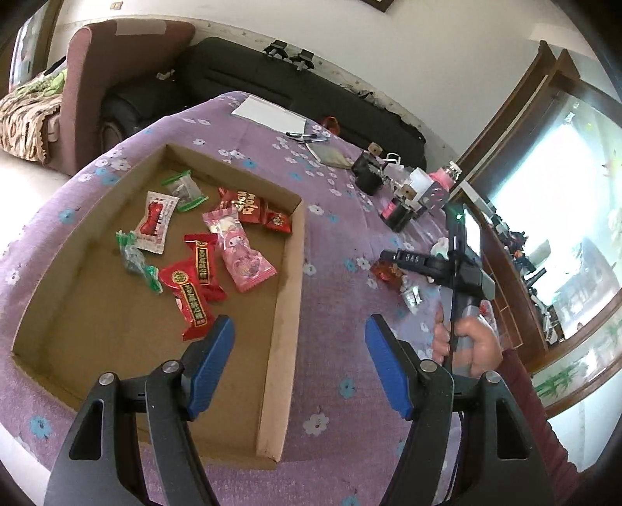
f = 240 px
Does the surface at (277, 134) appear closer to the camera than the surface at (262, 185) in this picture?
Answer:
no
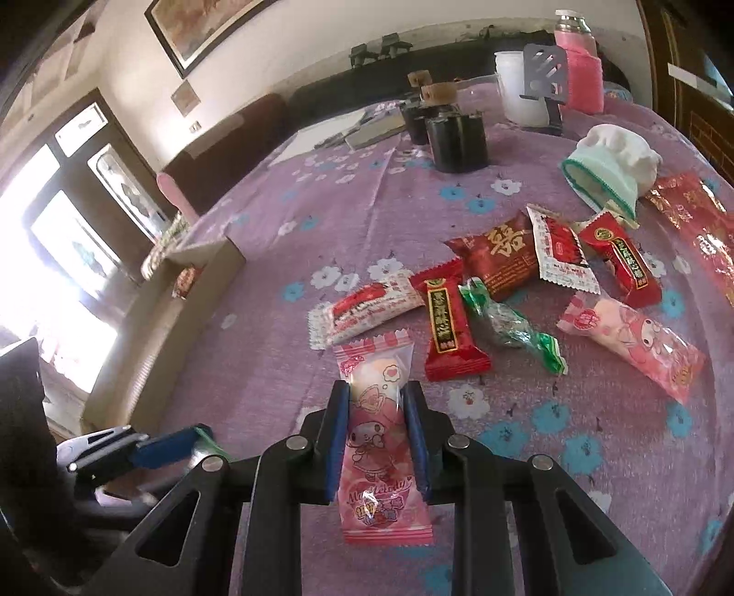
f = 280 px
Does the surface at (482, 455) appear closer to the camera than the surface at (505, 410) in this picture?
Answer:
yes
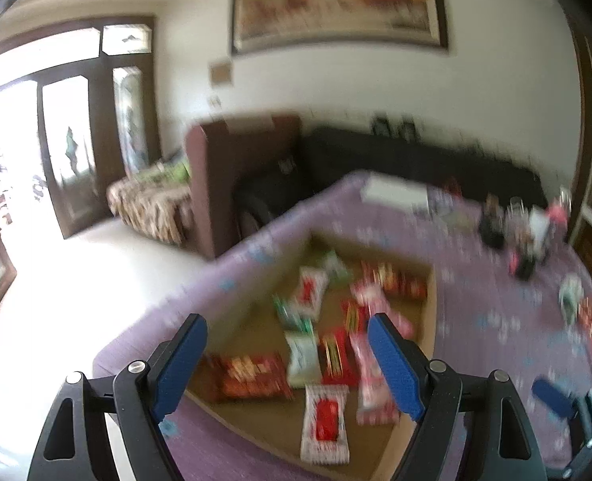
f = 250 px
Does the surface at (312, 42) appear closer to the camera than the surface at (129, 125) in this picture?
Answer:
yes
